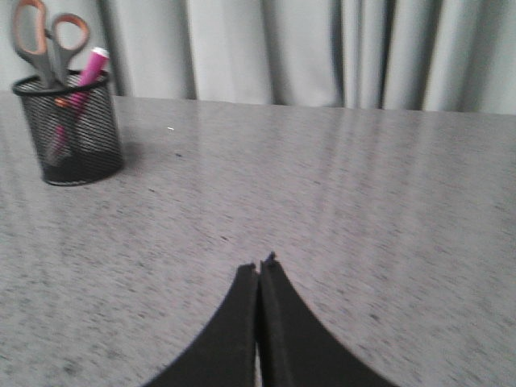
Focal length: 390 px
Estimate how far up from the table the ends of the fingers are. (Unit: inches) About 3.8 inches.
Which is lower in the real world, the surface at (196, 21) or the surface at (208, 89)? The surface at (208, 89).
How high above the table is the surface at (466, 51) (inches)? About 3.1 inches.
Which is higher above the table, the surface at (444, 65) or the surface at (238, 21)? The surface at (238, 21).
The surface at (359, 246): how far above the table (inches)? About 0.0 inches.
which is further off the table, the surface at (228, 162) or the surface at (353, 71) The surface at (353, 71).
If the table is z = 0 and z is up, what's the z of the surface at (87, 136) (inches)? About 1.7 inches.
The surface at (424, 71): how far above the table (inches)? About 1.9 inches.
